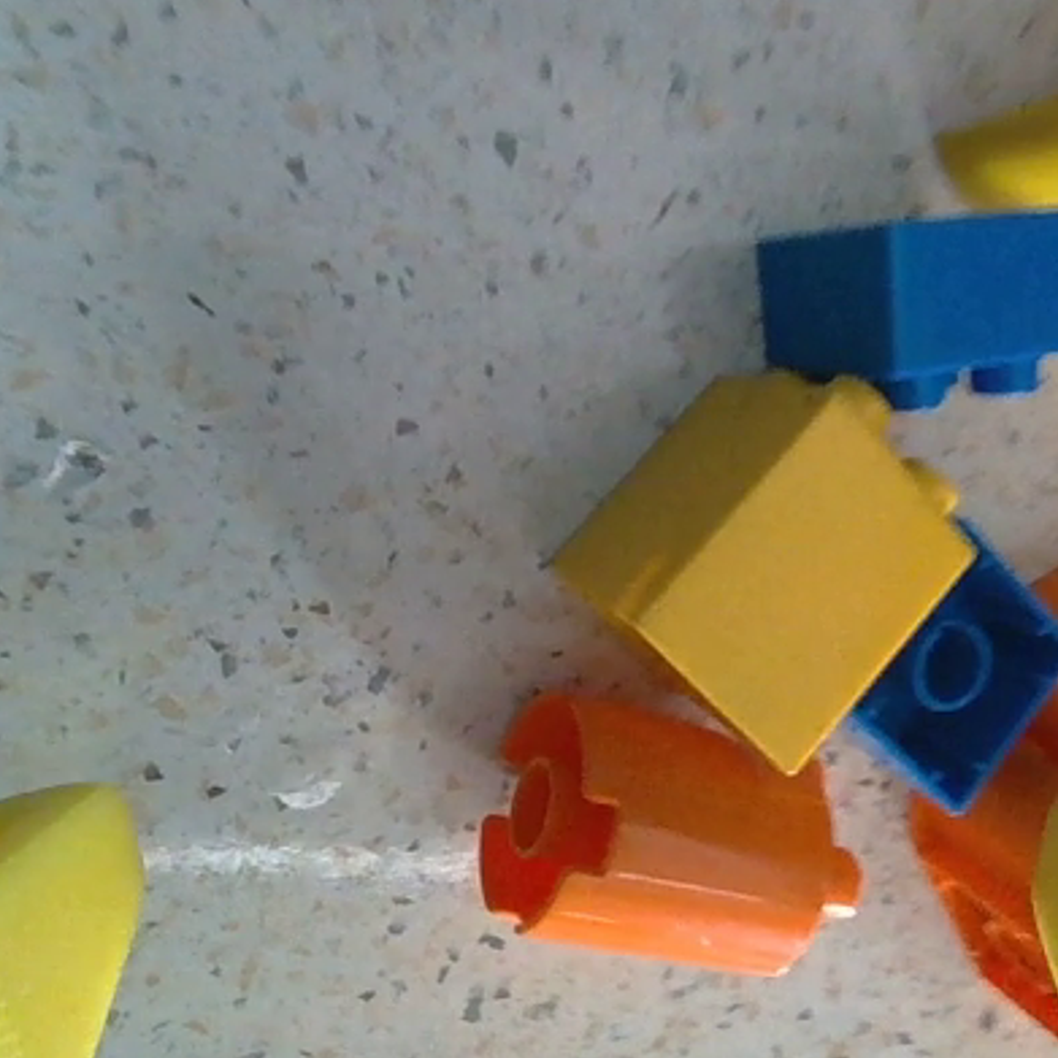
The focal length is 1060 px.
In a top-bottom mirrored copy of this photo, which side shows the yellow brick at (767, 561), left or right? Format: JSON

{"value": "right"}

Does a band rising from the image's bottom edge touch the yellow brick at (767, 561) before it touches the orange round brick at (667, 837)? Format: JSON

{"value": "no"}

